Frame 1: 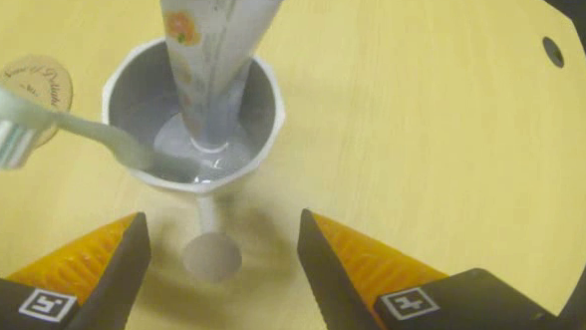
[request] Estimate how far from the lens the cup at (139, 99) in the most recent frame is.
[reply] 0.148 m
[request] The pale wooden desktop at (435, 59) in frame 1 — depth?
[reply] 0.263 m
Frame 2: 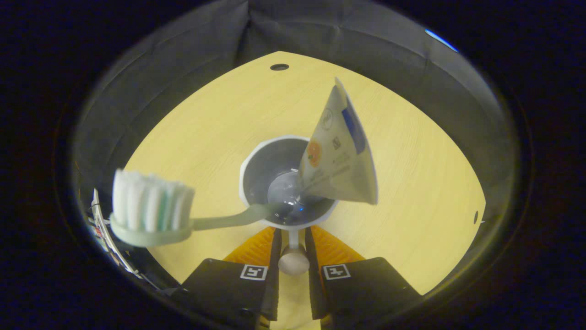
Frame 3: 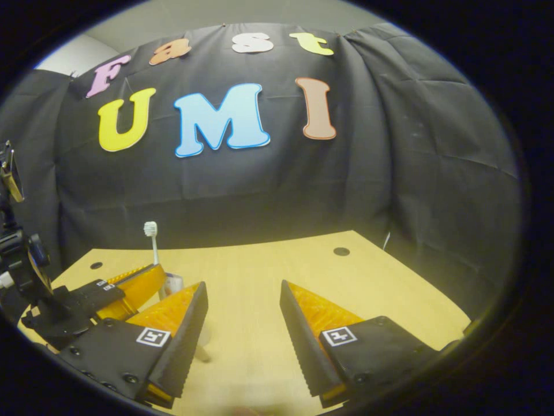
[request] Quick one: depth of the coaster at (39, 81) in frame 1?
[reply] 0.192 m
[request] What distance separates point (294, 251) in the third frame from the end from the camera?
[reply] 0.211 m
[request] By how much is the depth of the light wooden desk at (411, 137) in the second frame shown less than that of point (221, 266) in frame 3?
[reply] 0.233 m
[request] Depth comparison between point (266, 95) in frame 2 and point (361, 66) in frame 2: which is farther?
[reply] point (361, 66) in frame 2
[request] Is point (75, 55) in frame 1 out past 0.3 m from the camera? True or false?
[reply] false
